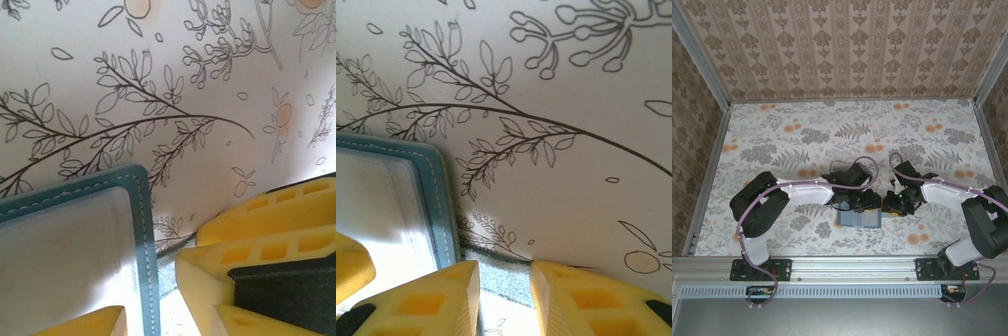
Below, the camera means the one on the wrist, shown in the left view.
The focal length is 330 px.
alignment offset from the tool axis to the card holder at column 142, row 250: left: 9 millimetres; up: 5 millimetres
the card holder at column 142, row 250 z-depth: 117 millimetres
